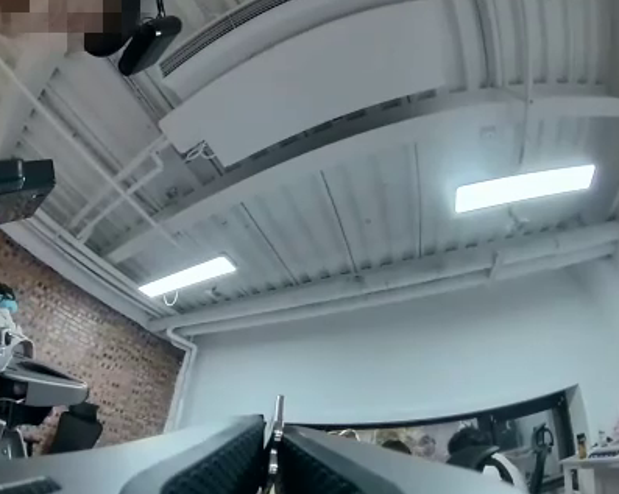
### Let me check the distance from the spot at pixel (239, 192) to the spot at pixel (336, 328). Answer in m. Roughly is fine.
around 1.87 metres

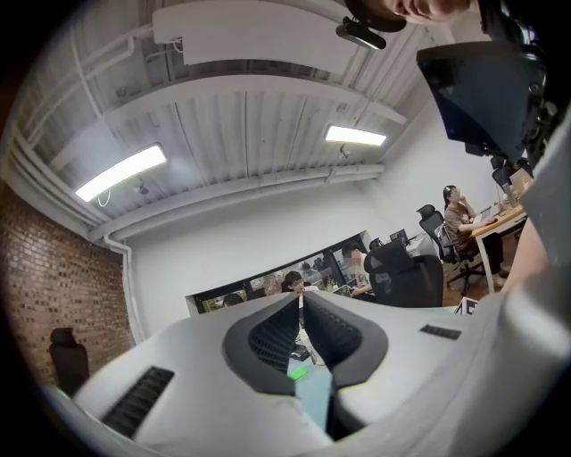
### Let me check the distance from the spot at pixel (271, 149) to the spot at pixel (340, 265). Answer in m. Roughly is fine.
around 2.44 metres

